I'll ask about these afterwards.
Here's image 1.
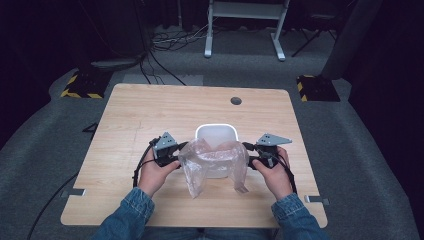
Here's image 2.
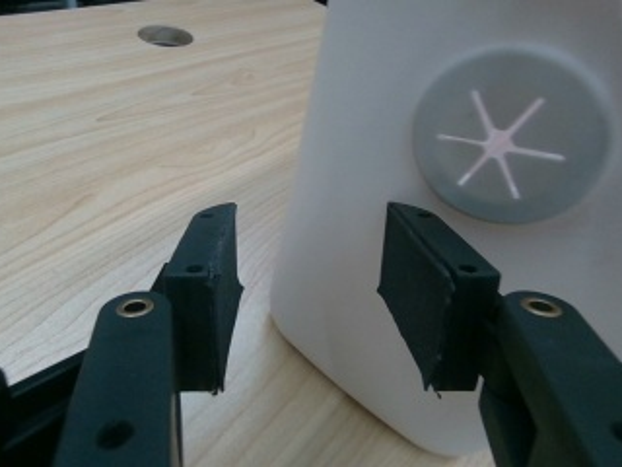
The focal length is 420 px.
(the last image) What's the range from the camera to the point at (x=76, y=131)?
approximately 9.8 inches
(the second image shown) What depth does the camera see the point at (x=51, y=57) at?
approximately 12.0 inches
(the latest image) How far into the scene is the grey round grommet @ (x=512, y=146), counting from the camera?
approximately 4.6 inches
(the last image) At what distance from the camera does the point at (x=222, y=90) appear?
approximately 12.8 inches
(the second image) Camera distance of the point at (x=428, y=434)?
approximately 6.2 inches
